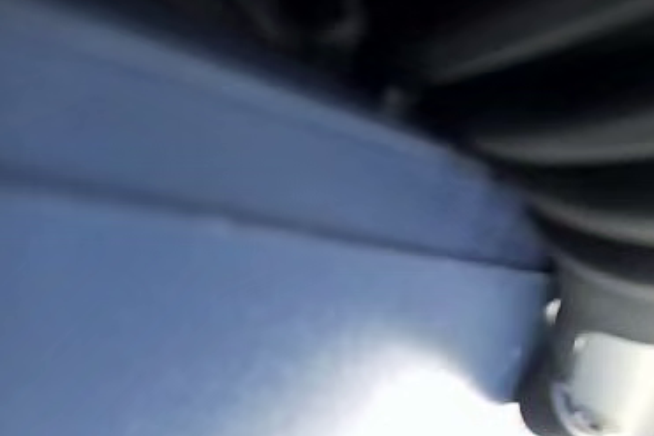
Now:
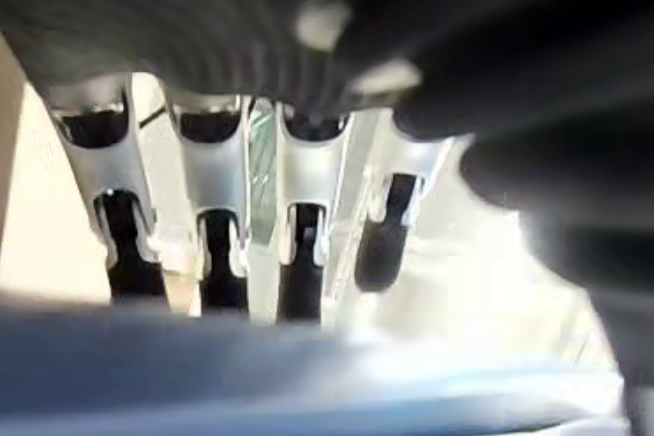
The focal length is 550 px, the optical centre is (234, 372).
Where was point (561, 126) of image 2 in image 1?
on the gripper
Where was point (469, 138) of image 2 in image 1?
moved
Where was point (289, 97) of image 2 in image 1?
moved
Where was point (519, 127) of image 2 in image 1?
on the gripper
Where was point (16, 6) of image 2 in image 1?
moved
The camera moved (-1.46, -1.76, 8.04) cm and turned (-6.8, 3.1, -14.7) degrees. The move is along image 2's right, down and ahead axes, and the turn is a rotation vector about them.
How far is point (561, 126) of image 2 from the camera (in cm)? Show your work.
Same point in image 1: it moves with the camera, so can't triangulate
Estimated depth ≈ 6.0 cm
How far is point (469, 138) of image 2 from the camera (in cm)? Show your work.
Same point in image 1: it moved, so can't triangulate
Estimated depth ≈ 6.7 cm
